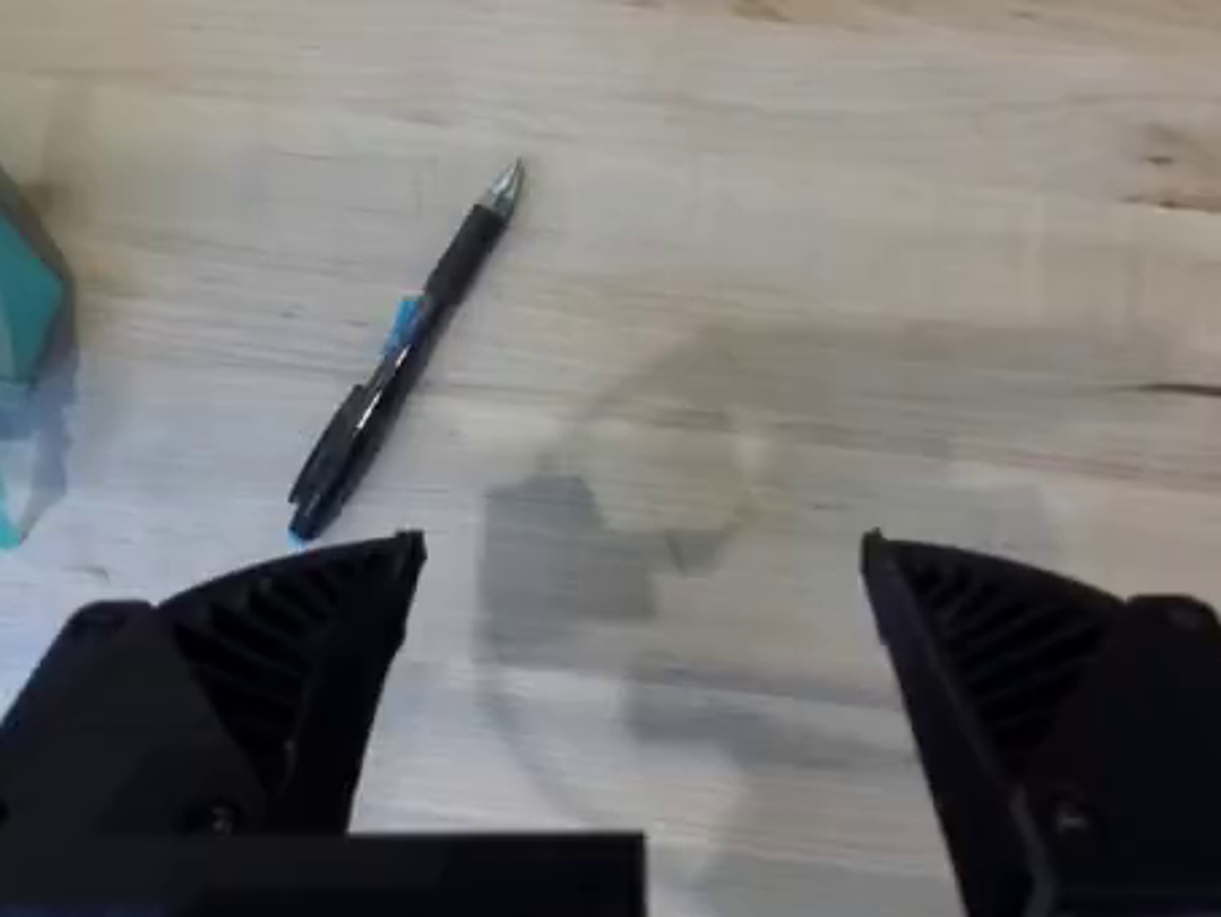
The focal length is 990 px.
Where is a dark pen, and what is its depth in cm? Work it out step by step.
Location: (348, 445)
Endpoints: (294, 536), (518, 162)
Apparent span = √((518 − 294)² + (536 − 162)²) = 436 px
True span ≈ 14.7 cm
Distance from the camera = focal length × true span / apparent span = 990 × 14.7 / 436 = 33.4 cm
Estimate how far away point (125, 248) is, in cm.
33.6
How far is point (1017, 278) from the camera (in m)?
0.328
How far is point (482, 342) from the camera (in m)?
0.335
